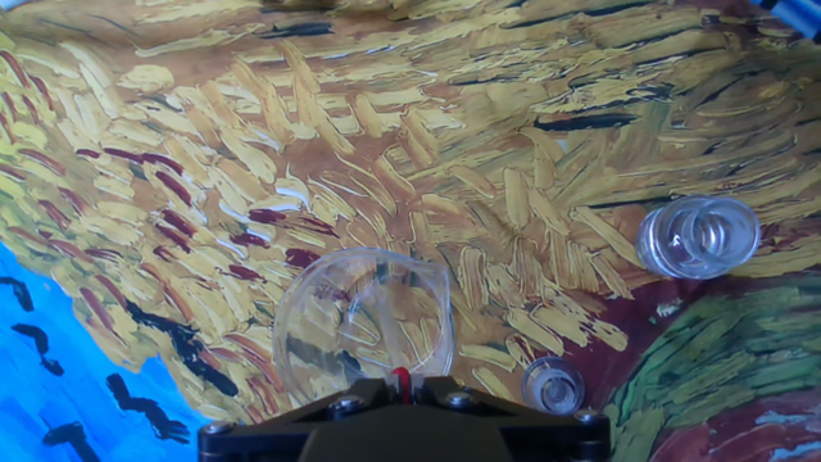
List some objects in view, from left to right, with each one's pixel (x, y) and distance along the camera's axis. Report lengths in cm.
- small clear glass vial: [553, 385], 36.2 cm
- small clear glass vial: [695, 238], 29.8 cm

